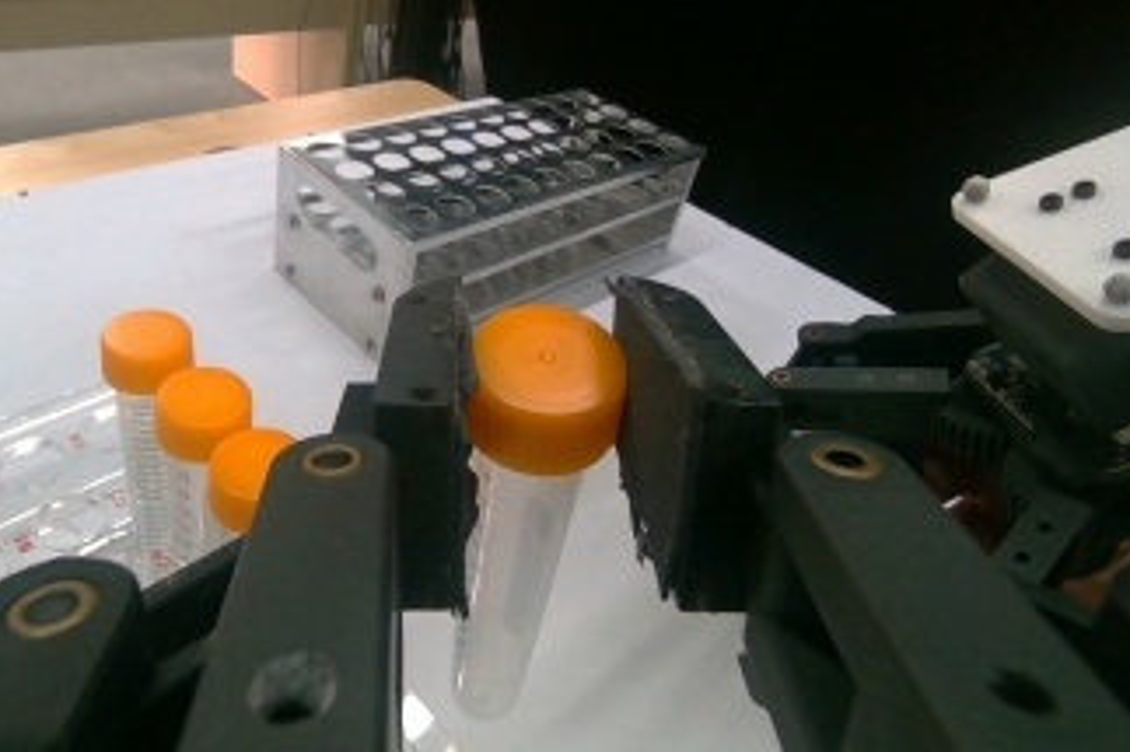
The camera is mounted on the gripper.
Input: Tell me the distance from the camera to the orange-capped tube at column 547, row 400. Use inches. No need to be exact.
Output: About 4in.
Input: Tell me the distance from the camera to the orange screw cap at column 201, row 403. Use inches. No need to be exact.
Output: About 7in.
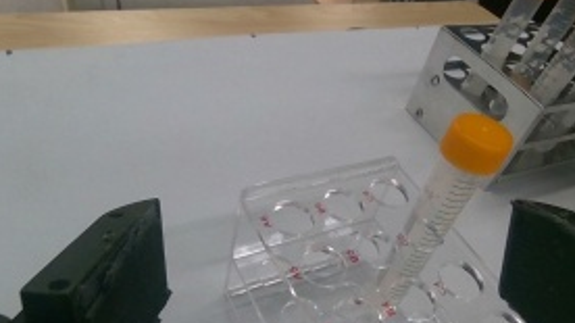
Input: Tell me the distance from the camera to the orange cap at column 476, row 140. Use inches. No need to be exact.
Output: About 6in.
